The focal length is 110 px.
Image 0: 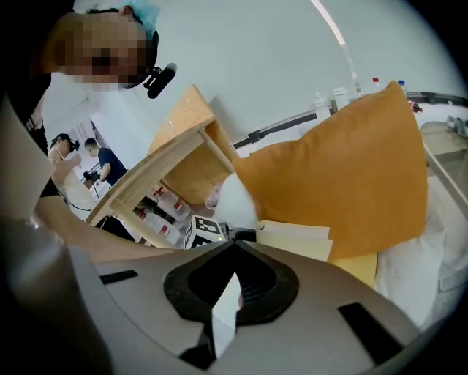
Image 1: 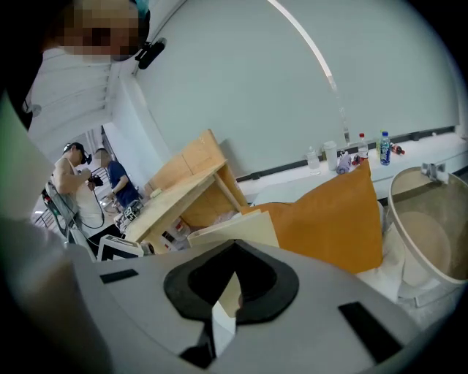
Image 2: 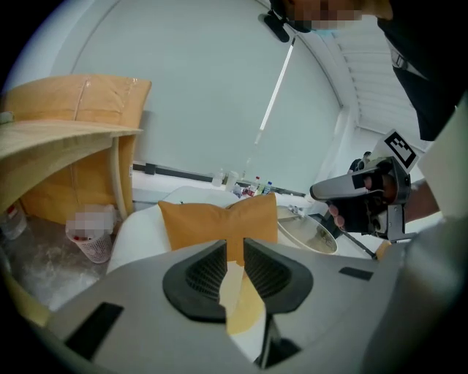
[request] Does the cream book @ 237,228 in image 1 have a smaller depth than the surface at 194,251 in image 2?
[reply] nope
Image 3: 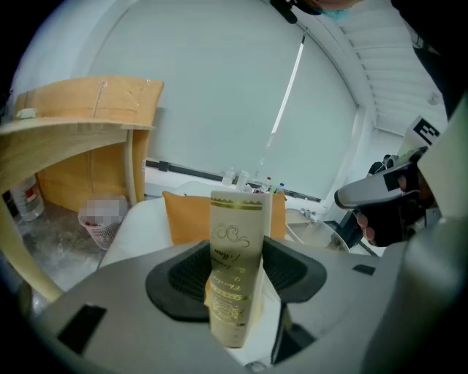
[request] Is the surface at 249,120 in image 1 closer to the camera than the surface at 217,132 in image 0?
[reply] nope
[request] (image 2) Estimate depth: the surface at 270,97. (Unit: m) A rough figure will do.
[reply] 0.83
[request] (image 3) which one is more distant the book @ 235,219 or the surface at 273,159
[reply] surface at 273,159
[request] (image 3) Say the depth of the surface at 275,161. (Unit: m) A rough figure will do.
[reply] 1.07
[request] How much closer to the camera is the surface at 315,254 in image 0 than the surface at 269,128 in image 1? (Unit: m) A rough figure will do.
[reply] 0.56
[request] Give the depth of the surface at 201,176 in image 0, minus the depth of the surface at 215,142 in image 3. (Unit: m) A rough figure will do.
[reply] 0.22
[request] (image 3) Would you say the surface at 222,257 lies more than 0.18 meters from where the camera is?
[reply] nope
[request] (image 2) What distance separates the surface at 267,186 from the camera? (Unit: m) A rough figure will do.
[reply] 1.08
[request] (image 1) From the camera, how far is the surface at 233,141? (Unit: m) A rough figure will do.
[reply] 0.91
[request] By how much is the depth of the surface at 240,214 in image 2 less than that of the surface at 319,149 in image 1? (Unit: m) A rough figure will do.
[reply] 0.30
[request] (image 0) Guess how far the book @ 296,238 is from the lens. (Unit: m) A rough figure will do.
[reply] 0.19
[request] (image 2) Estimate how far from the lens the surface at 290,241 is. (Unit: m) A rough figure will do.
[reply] 0.55
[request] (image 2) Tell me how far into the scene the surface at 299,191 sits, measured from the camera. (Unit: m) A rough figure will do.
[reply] 1.75
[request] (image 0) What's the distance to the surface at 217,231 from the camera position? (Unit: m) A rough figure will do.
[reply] 0.20
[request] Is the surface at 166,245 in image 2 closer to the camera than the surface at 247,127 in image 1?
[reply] yep
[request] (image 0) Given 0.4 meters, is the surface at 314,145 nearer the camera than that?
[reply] yep
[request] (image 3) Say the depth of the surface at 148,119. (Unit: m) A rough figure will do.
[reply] 0.46
